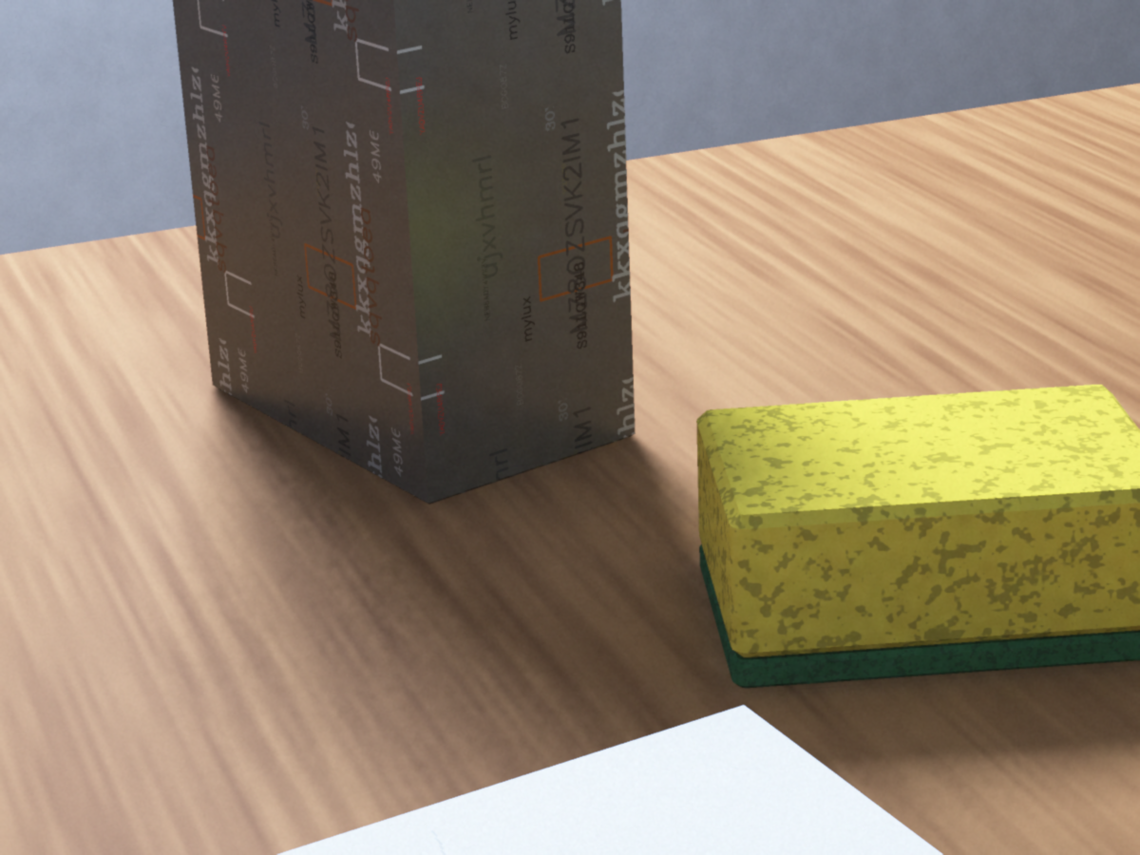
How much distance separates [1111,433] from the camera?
473mm

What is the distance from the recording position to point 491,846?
1.129ft

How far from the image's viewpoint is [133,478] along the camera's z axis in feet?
1.843

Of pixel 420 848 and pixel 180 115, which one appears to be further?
pixel 180 115

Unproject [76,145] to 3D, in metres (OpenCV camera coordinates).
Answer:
(-0.672, -0.384, 3.308)

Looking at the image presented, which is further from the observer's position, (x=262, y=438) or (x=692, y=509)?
(x=262, y=438)

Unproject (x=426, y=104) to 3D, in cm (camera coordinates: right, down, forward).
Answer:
(-3.0, -6.8, 50.9)

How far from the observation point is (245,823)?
1.379 feet

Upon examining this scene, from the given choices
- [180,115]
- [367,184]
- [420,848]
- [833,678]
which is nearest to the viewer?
[420,848]

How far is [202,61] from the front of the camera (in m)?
0.571

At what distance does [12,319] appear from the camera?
66.7 cm

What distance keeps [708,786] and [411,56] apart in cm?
20.3

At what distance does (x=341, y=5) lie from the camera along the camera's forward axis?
514 millimetres

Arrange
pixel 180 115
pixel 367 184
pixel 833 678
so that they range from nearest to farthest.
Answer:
1. pixel 833 678
2. pixel 367 184
3. pixel 180 115

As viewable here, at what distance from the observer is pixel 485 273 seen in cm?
53.1

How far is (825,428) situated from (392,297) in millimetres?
105

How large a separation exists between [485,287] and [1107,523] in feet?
0.500

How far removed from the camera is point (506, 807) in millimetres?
354

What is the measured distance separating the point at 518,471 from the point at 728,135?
11.210 ft

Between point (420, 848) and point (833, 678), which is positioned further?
point (833, 678)

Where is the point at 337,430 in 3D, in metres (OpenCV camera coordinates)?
(-0.054, 0.001, 0.565)

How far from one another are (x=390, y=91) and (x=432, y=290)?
45 millimetres

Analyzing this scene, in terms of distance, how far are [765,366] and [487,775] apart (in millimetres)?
206
